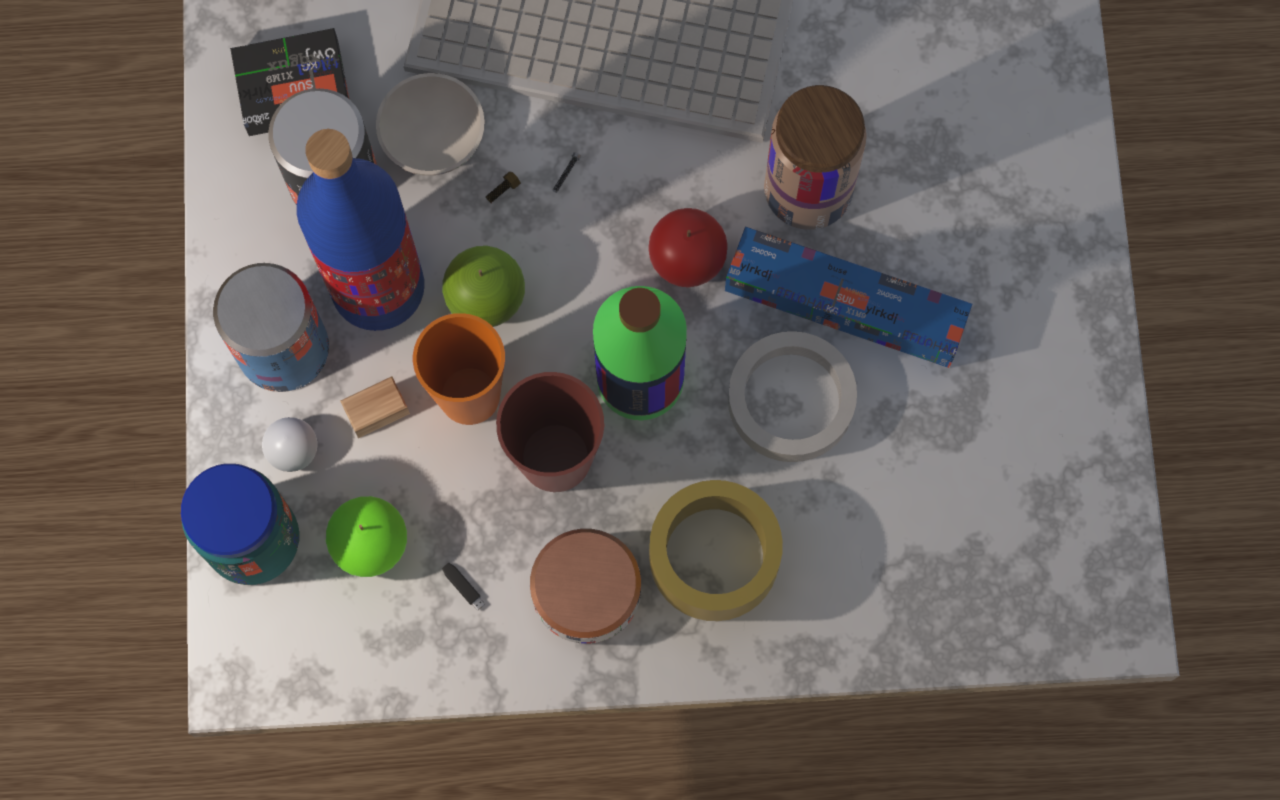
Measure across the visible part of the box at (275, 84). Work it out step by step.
Real size ≈ 8.7 cm
Edges: (238, 92), (343, 72)
Apparent size = √((343 − 238)² + (92 − 72)²) = 107 px
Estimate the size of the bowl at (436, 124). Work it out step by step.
Real size ≈ 8.7 cm
Edges: (376, 124), (483, 124)
Apparent size = 483 − 376 = 107 px
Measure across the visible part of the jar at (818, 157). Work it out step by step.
Real size ≈ 7.0 cm
Edges: (769, 150), (860, 163)
Apparent size = √((860 − 769)² + (163 − 150)²) = 92 px
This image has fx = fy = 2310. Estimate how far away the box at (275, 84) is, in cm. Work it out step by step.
Depth = focal length × real size ÷ apparent size = 2310 × 8.7 ÷ 107 = 187.8 cm
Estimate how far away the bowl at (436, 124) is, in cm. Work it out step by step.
Depth = focal length × real size ÷ apparent size = 2310 × 8.7 ÷ 107 = 187.8 cm
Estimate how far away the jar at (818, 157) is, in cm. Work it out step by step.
Depth = focal length × real size ÷ apparent size = 2310 × 7.0 ÷ 92 = 175.8 cm
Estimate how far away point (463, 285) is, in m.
1.80
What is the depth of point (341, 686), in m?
1.77
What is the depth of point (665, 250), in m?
1.81
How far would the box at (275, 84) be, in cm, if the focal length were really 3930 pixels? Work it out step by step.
Depth = focal length × real size ÷ apparent size = 3930 × 8.7 ÷ 107 = 319.5 cm
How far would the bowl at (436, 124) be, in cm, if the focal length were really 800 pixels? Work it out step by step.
Depth = focal length × real size ÷ apparent size = 800 × 8.7 ÷ 107 = 65.0 cm
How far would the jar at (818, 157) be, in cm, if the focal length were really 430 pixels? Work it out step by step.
Depth = focal length × real size ÷ apparent size = 430 × 7.0 ÷ 92 = 32.7 cm
